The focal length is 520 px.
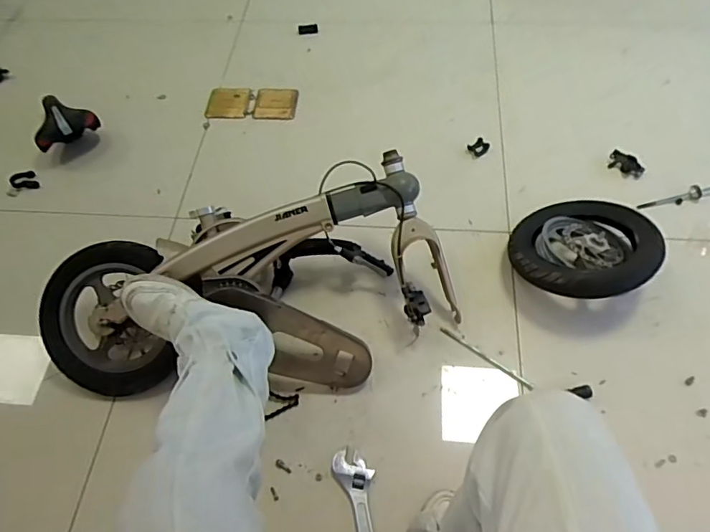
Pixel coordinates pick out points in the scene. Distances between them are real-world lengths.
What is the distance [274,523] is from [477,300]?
0.573 m

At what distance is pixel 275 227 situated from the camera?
1.007 metres

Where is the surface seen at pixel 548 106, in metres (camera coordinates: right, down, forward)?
(0.518, -0.428, 1.396)

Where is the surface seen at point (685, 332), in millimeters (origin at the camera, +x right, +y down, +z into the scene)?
(653, 131, 1028)

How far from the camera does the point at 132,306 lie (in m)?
0.856

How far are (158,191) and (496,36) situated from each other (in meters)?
1.078

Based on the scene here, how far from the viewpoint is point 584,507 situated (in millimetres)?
421

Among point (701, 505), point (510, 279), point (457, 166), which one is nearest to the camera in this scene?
point (701, 505)

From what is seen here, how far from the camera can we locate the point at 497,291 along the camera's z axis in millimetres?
1099

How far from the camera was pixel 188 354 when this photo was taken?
0.794 m

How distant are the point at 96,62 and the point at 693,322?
72.22 inches

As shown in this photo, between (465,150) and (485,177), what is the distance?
0.093 m

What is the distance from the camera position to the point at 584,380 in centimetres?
99.6

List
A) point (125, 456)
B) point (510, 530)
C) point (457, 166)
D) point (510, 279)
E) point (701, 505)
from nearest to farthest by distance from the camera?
point (510, 530) < point (701, 505) < point (125, 456) < point (510, 279) < point (457, 166)

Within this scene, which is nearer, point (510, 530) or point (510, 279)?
point (510, 530)

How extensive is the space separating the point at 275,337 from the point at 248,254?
0.174m

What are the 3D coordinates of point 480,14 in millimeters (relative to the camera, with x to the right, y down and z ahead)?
(391, -786, 1629)

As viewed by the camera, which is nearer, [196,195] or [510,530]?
[510,530]

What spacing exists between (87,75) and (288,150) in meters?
0.819

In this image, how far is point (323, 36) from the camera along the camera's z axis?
1623 millimetres

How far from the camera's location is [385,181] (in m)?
0.995

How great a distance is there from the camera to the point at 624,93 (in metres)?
1.396

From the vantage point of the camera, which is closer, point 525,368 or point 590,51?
point 525,368
